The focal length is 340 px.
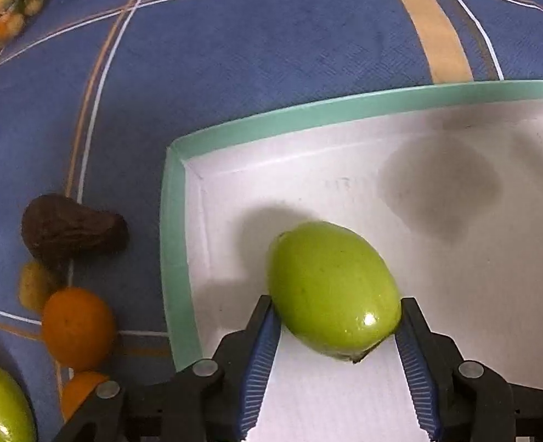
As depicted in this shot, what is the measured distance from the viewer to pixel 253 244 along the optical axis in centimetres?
13.5

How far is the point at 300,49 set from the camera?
0.16 m

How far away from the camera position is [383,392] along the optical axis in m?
0.11

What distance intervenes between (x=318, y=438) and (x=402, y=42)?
7.63 inches

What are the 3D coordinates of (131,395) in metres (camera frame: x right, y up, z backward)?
(-0.039, -0.045, -0.075)

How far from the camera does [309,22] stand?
0.17m

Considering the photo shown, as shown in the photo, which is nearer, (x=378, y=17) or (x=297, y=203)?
(x=297, y=203)

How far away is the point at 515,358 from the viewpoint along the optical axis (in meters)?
0.10

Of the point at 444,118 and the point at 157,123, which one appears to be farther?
the point at 157,123

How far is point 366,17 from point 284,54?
56mm

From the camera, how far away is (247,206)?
0.14 metres

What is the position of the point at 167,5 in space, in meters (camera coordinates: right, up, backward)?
(-0.081, 0.150, -0.197)

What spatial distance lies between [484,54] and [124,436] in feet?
0.74

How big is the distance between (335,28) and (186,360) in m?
0.18

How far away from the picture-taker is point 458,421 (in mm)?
56

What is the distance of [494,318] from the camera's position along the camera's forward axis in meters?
0.11

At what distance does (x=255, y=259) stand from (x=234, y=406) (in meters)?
0.07

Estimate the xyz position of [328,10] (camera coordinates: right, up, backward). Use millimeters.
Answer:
(29, 126, -171)

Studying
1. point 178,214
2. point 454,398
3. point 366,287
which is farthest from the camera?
point 178,214

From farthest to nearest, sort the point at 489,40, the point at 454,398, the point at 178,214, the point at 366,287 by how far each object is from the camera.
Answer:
the point at 489,40 → the point at 178,214 → the point at 366,287 → the point at 454,398

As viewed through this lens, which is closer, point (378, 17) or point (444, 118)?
point (444, 118)

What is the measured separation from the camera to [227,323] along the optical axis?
127 millimetres

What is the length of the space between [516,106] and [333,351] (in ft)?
0.47
